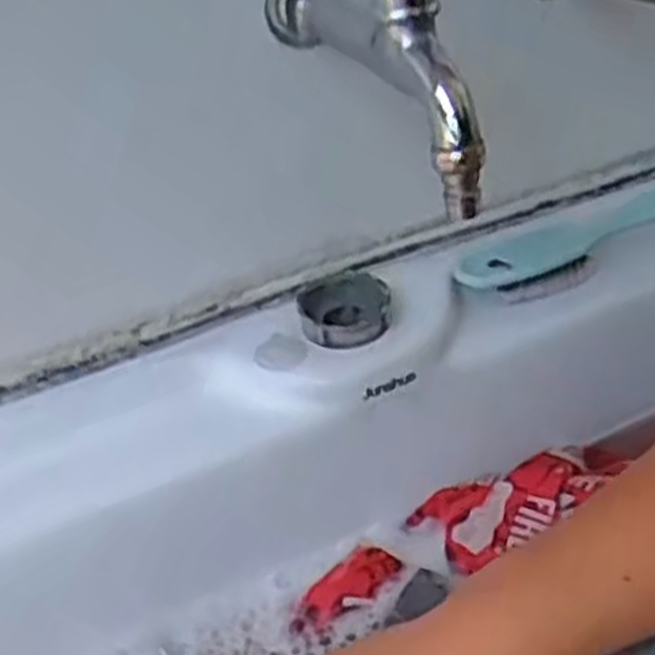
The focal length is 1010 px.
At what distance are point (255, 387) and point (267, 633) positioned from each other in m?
0.13

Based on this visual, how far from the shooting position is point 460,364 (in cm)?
57.1

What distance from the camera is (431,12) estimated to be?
413 mm

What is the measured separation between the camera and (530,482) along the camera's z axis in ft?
1.81

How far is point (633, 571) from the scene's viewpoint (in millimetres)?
341

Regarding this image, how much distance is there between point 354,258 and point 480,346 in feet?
0.30

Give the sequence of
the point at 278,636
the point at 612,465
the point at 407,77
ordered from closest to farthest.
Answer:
the point at 407,77, the point at 278,636, the point at 612,465

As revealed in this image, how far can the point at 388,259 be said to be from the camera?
0.60 metres

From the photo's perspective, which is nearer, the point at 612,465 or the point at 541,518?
the point at 541,518

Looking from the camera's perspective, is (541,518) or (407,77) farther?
(541,518)

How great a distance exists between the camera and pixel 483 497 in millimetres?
554

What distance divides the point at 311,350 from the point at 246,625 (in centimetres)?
15.1

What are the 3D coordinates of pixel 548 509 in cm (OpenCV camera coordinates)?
(11.9, 9.8, 53.1)

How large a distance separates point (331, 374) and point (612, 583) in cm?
22.4

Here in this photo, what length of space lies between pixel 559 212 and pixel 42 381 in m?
0.33

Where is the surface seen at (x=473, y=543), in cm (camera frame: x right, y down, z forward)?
(8.0, 11.8, 53.9)

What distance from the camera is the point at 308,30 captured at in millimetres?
496

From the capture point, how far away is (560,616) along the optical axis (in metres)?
0.35

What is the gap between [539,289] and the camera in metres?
0.59

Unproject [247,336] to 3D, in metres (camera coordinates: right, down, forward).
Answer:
(-0.043, 0.006, 0.557)

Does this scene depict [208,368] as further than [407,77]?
Yes

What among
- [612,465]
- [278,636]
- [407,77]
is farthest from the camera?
[612,465]

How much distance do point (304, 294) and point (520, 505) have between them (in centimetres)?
16.5
